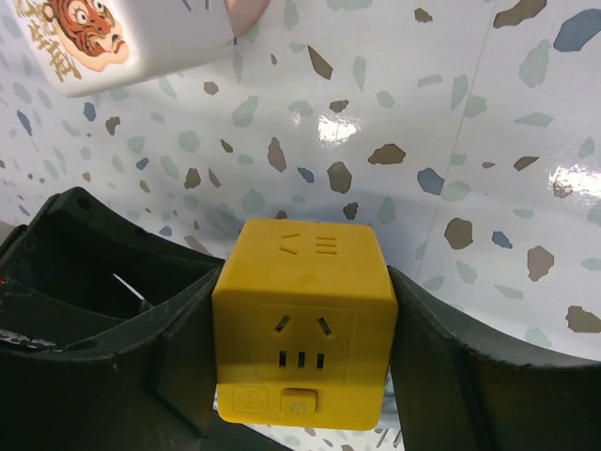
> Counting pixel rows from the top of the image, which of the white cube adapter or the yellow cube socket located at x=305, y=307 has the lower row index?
the white cube adapter
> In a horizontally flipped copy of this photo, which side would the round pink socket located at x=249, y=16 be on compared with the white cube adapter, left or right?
left
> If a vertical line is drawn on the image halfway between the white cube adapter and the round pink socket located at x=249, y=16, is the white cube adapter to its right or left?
left
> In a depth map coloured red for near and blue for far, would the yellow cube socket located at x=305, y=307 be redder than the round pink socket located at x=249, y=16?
yes
